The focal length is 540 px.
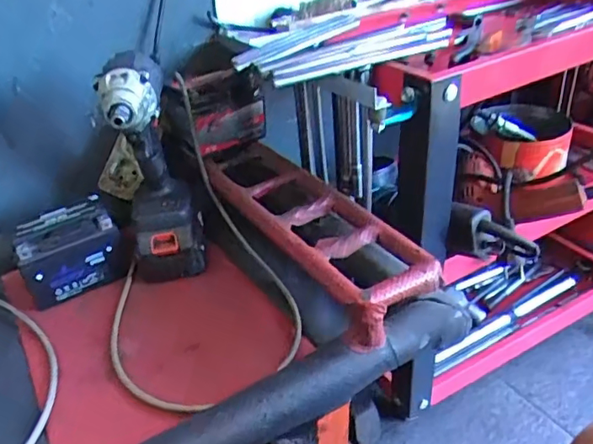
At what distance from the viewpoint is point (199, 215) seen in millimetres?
690

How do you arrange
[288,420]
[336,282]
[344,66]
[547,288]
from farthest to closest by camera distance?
[547,288]
[344,66]
[336,282]
[288,420]

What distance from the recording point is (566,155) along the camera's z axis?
814 mm

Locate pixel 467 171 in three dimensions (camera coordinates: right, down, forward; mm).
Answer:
(241, -72, 756)

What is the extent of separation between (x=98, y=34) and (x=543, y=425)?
824mm

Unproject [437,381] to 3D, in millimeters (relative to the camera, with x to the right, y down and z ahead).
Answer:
(203, 230, 775)

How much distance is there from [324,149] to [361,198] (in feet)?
0.272

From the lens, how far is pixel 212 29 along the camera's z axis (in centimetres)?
70.8

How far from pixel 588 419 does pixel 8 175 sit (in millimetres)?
880

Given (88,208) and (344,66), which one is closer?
(344,66)

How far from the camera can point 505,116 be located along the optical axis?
2.890ft

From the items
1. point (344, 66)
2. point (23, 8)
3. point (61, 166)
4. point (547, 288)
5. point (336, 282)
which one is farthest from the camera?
point (547, 288)

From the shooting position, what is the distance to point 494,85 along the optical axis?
21.65 inches

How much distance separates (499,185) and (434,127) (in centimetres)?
21.6

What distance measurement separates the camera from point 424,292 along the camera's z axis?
0.480m

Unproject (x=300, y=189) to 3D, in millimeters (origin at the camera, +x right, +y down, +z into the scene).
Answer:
(4, -38, 635)

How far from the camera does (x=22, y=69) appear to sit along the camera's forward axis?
2.048 ft

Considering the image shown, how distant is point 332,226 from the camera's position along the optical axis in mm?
631

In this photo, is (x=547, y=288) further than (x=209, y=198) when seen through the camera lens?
Yes

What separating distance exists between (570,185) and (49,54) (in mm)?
642

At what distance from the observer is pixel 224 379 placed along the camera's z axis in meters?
0.500

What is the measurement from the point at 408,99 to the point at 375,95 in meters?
0.051

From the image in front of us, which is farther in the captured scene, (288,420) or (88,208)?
(88,208)
